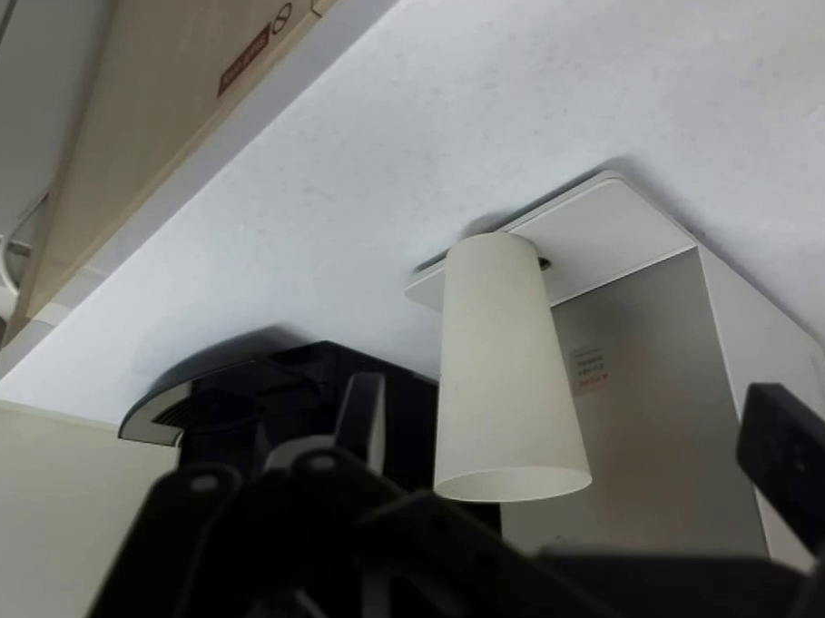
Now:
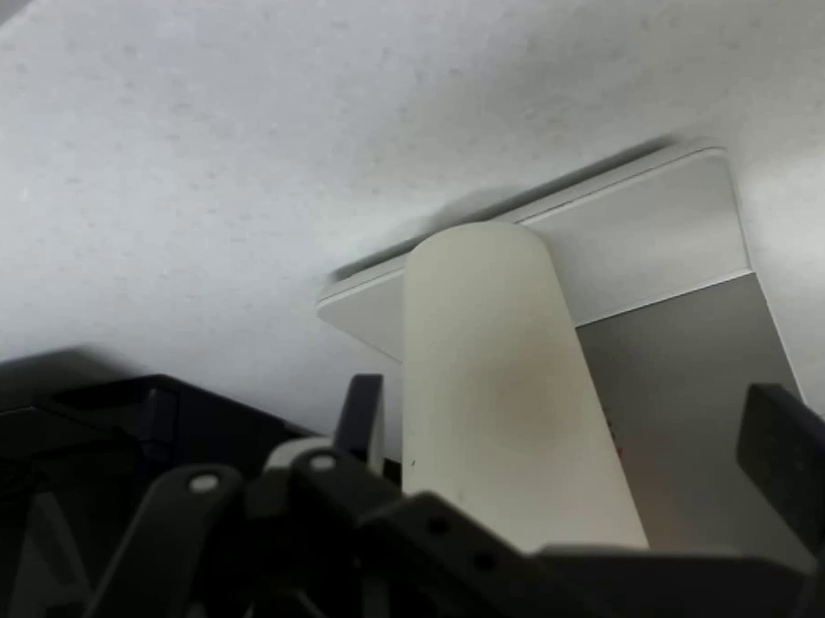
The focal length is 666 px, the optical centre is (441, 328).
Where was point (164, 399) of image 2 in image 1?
[329, 357]
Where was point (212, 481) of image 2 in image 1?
on the gripper
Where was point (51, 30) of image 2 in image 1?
[245, 165]
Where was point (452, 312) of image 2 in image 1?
[461, 290]
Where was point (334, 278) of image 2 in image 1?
[415, 270]
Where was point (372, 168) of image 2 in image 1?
[418, 207]
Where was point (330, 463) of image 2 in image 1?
on the gripper
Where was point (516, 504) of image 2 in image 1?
[483, 391]
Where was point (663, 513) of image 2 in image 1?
[628, 414]
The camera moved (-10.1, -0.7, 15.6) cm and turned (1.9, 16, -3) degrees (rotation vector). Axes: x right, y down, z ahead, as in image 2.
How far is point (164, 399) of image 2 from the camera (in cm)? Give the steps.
Same point in image 1: (329, 357)
Lens distortion: small
With the camera's turn undone = (329, 357) rotated by (-1.9, -16, 3) degrees = (120, 371)
Shift in x = 120 - 164 = -44 px
Pixels from centre = 120 - 441 = -321 px
Depth = (focal length × move right - pixels from centre × move ahead) / shift = (666 × (-10.1) - (-321) × 15.6) / (-44) = (-6726.6 - (-5007.6)) / (-44) = -1719 / (-44) = 39.1 cm
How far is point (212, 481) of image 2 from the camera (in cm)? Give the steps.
Same point in image 1: it moves with the camera, so can't triangulate
Depth ≈ 10.7 cm
